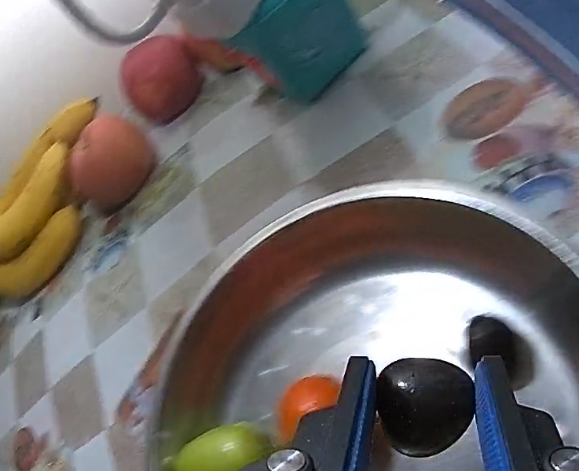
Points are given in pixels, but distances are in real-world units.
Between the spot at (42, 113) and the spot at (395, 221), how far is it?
Estimated: 16.8 in.
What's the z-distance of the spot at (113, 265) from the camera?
The spot at (113, 265) sits about 14.6 in away.
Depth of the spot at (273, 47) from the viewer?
It's roughly 11.4 in from the lens.
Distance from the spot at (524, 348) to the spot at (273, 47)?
Around 8.9 in.
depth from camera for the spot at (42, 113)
The camera is 18.3 in from the spot at (42, 113).
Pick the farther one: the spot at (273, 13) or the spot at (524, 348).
The spot at (273, 13) is farther.
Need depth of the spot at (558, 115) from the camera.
8.7 in.
